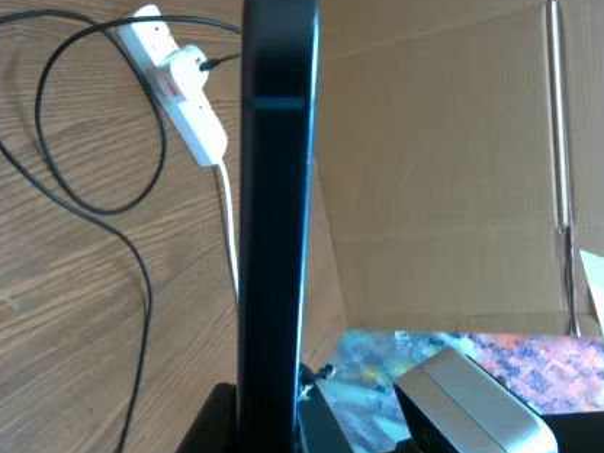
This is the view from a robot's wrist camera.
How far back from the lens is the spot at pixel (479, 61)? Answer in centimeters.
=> 87.4 cm
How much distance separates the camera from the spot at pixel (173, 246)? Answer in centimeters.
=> 56.4 cm
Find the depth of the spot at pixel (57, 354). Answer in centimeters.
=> 40.1 cm
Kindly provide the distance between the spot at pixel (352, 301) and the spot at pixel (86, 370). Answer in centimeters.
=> 74.3 cm
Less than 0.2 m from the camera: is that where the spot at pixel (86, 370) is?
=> nope
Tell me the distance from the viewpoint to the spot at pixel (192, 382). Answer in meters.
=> 0.573 m
